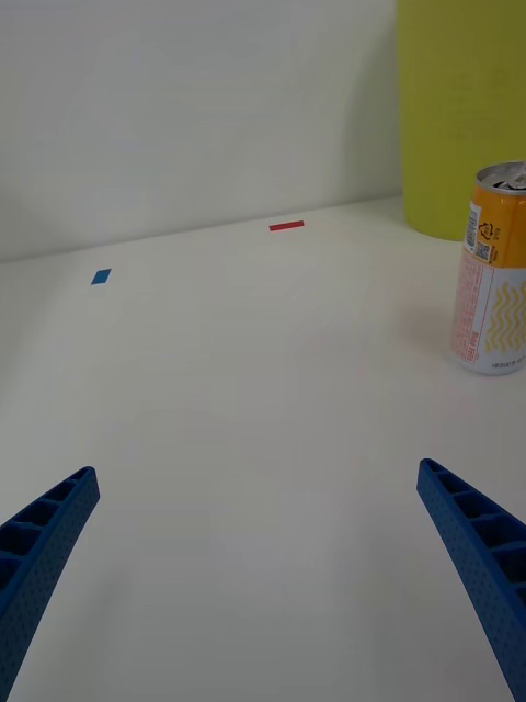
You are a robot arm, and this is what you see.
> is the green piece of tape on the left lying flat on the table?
It's blue, not green.
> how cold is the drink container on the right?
Can't tell its temperature from a photo.
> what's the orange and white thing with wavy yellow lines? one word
can
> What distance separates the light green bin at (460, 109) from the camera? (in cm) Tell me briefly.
It's roughly 39.0 cm from the lens.
